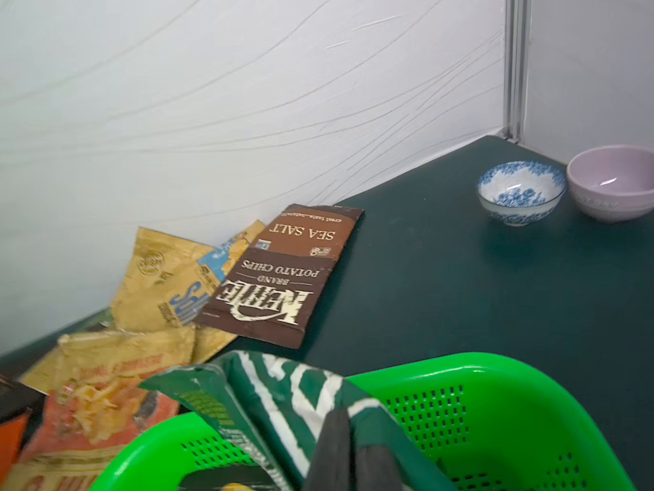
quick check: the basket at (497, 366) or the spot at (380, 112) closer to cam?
the basket at (497, 366)
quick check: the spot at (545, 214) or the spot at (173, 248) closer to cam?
the spot at (545, 214)
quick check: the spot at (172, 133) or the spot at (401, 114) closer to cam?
the spot at (172, 133)
